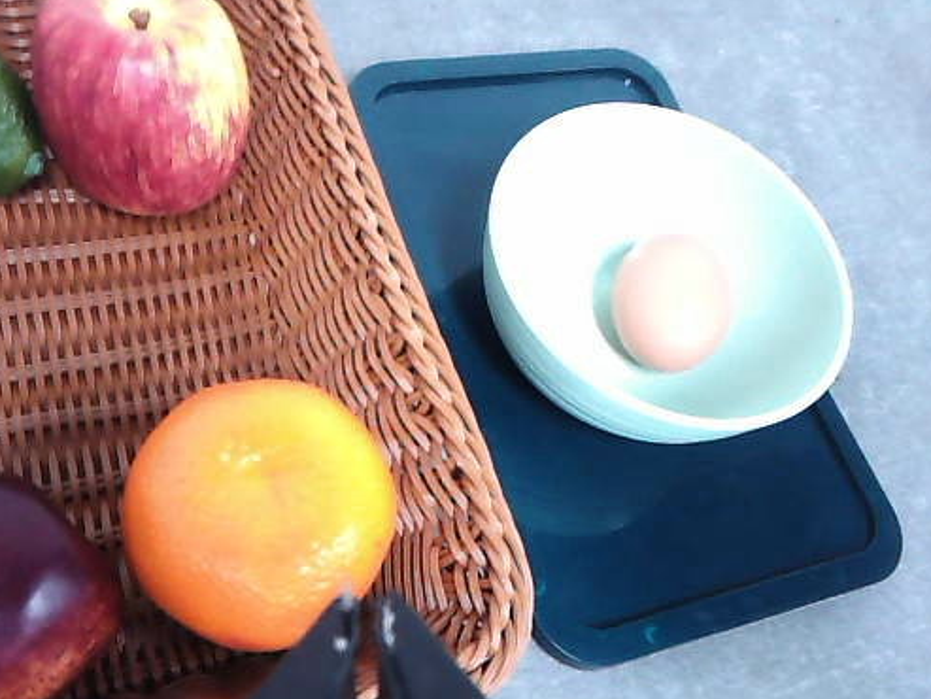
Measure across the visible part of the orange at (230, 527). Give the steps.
Physical size ~ 7.5 cm
Opposite edges: (146, 588), (367, 430)
Apparent size = sqrt((367 - 146)**2 + (588 - 430)**2) = 272 px
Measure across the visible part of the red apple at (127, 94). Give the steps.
Physical size ~ 6.8 cm
Opposite edges: (34, 94), (248, 94)
Apparent size = 248 - 34 = 214 px
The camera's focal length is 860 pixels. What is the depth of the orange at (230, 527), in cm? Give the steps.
Distance from the camera = focal length * physical size / apparent size = 860 * 7.5 / 272 = 23.7 cm
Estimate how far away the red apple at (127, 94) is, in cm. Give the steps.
Distance from the camera = focal length * physical size / apparent size = 860 * 6.8 / 214 = 27.3 cm
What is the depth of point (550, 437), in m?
0.335
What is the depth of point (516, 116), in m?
0.400
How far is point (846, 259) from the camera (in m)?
0.415
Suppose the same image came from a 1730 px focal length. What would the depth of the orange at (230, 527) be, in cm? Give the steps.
Distance from the camera = focal length * physical size / apparent size = 1730 * 7.5 / 272 = 47.7 cm
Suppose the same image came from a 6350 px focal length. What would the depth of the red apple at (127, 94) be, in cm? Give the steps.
Distance from the camera = focal length * physical size / apparent size = 6350 * 6.8 / 214 = 201.8 cm
